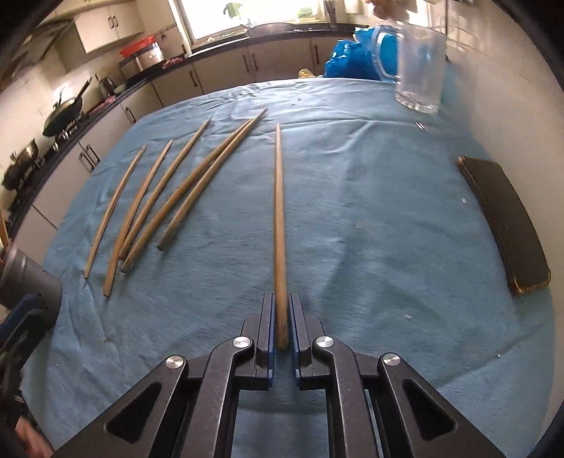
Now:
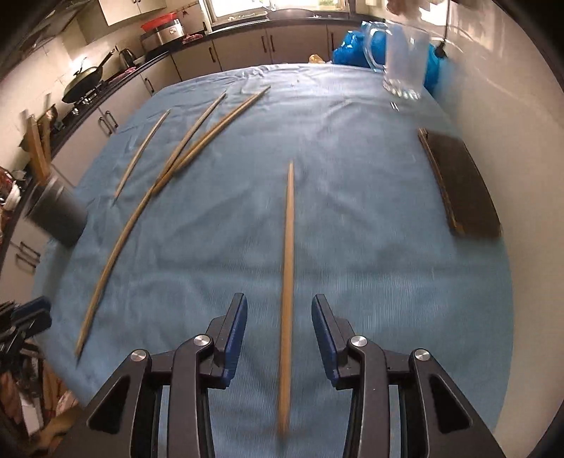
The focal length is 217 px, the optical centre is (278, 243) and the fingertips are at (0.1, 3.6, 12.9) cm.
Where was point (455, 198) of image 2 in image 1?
[511, 248]
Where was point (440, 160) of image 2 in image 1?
[488, 196]
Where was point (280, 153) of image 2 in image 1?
[297, 209]
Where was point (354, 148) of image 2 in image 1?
[392, 190]
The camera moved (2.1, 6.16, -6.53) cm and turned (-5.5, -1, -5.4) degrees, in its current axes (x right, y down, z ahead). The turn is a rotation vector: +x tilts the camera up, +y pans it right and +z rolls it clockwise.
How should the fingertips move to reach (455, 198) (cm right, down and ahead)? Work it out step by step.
Same point in image 1: (511, 248)
Lens distortion: too large to triangulate
Depth by eye ≈ 16.6 cm
Right of the camera ≈ 18.4 cm
Down from the camera ≈ -4.6 cm
Offset = (right, down, depth) - fingertips = (18.4, -4.6, 16.6) - (0.1, 3.6, 12.9) = (18.3, -8.2, 3.7) cm
Between the fingers? no
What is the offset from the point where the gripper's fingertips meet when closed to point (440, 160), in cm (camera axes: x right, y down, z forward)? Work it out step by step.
Same point in image 1: (488, 196)
Lens distortion: too large to triangulate
Depth by eye ≈ 19.1 cm
Right of the camera ≈ 19.3 cm
Down from the camera ≈ -10.0 cm
Offset = (right, down, depth) - fingertips = (19.3, -10.0, 19.1) - (0.1, 3.6, 12.9) = (19.2, -13.6, 6.2) cm
Between the fingers? no
